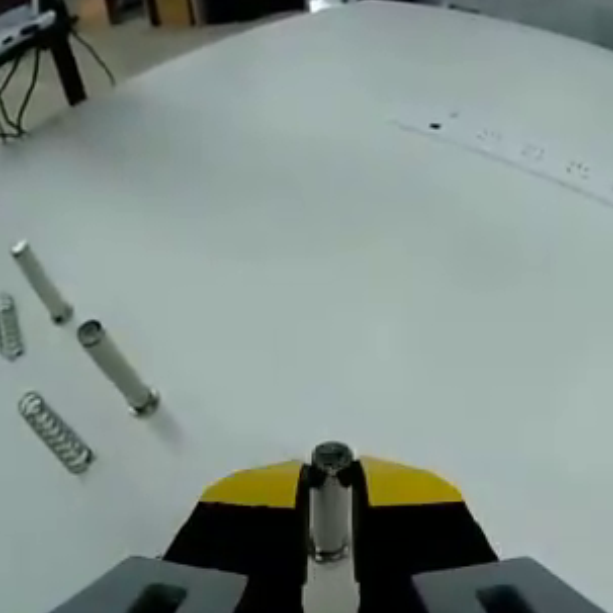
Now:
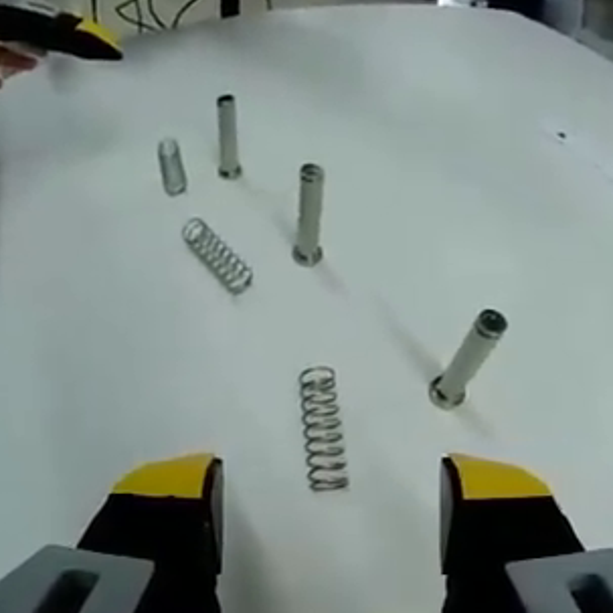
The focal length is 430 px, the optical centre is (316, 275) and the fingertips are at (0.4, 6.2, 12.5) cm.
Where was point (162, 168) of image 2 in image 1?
out of view
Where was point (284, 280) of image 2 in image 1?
[126, 439]
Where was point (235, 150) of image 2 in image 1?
[57, 295]
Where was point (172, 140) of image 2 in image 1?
[5, 294]
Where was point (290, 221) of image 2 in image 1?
[123, 367]
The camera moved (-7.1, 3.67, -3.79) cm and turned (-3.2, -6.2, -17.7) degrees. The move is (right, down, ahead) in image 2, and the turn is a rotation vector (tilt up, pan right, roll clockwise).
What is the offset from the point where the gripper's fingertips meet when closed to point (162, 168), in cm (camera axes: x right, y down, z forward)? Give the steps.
Same point in image 1: out of view, so can't triangulate
Estimated depth ~ 27.5 cm
Right of the camera ~ -10.5 cm
Down from the camera ~ -7.3 cm
Offset = (right, down, depth) - fingertips = (-10.5, -7.3, 27.5) - (0.4, 6.2, 12.5) = (-10.9, -13.5, 15.0) cm
Is that point where the fingertips would close? no
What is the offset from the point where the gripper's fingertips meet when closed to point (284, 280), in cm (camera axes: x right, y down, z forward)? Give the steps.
Same point in image 1: (126, 439)
Lens distortion: too large to triangulate
Estimated depth ~ 22.6 cm
Right of the camera = (x - centre x) * depth / focal length = (284 - 316) * 22.6 / 430 = -1.7 cm
Down from the camera = (y - centre y) * depth / focal length = (280 - 275) * 22.6 / 430 = 0.3 cm
Offset = (right, down, depth) - fingertips = (-1.7, 0.3, 22.6) - (0.4, 6.2, 12.5) = (-2.1, -5.9, 10.1) cm
Is that point where the fingertips would close? no
